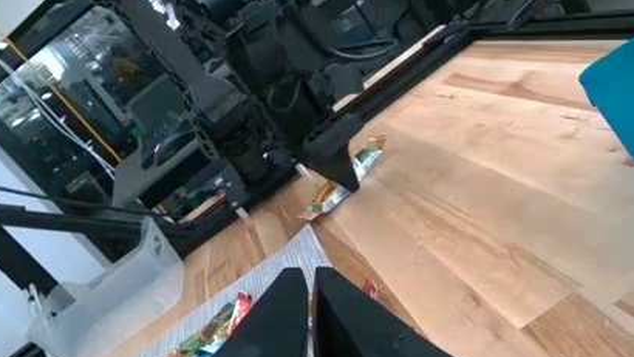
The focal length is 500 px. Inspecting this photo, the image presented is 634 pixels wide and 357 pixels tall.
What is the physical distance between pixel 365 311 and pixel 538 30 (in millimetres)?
611

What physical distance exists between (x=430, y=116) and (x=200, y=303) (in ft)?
1.12

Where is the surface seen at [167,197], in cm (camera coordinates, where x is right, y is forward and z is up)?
(-28.7, 94.1, -3.5)

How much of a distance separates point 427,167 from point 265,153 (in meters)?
0.28

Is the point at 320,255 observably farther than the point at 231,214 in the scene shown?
No

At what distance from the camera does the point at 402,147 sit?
586 millimetres

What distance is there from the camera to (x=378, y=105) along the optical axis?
2.350ft

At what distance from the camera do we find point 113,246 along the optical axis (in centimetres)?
71.3

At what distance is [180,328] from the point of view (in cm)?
53.0

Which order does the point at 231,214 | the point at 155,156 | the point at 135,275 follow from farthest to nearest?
the point at 155,156 → the point at 231,214 → the point at 135,275

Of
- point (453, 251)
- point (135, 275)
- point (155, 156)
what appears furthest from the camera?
point (155, 156)

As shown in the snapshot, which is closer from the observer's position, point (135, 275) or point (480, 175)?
point (480, 175)

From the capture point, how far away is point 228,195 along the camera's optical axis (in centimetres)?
72.7

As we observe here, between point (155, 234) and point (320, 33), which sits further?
point (155, 234)

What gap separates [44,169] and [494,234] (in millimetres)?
2595

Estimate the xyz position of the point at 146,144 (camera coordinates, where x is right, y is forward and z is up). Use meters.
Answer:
(-0.394, 1.125, 0.079)

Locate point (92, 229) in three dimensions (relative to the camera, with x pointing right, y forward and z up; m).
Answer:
(-0.304, 0.647, -0.069)

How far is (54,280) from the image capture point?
0.63m

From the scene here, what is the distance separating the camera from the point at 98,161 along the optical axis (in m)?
2.55

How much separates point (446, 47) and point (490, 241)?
0.43 m

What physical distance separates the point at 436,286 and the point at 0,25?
7.685 feet

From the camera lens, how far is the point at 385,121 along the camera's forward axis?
0.68 metres

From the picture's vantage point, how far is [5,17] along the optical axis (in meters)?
2.04
